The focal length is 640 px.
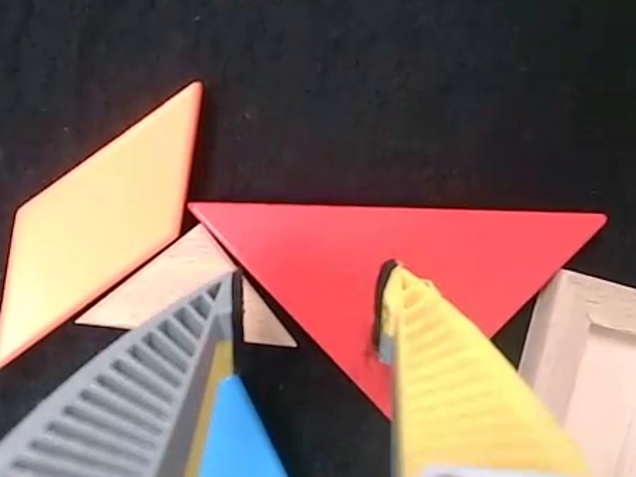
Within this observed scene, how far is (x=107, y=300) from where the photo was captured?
0.449ft

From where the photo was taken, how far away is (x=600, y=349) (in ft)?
0.505

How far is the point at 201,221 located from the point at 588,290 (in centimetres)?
8.9

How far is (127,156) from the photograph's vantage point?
134mm

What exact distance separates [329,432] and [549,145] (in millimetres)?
84

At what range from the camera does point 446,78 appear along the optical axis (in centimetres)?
15.1

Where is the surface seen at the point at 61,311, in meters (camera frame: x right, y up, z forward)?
(-0.054, -0.016, 0.134)

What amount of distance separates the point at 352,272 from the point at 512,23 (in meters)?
0.071

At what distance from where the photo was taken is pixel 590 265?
15.8cm

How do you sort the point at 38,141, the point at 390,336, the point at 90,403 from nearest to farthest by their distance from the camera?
the point at 90,403 → the point at 390,336 → the point at 38,141

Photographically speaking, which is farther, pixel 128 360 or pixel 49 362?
pixel 49 362

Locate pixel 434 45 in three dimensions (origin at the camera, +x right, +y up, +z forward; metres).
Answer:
(0.027, 0.045, 0.150)

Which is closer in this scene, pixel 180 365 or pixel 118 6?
pixel 180 365

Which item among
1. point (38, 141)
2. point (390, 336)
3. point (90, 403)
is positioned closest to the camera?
point (90, 403)

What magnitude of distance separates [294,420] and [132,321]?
4.3cm

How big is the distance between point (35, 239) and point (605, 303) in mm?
127

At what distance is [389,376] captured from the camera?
14.3cm

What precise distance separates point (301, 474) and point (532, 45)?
113 mm

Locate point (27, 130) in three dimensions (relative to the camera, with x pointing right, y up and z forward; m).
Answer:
(-0.065, 0.024, 0.139)

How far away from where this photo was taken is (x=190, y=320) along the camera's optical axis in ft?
0.374

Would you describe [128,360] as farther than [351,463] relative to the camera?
No

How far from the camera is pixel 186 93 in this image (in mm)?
138

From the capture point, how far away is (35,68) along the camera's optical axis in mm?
138
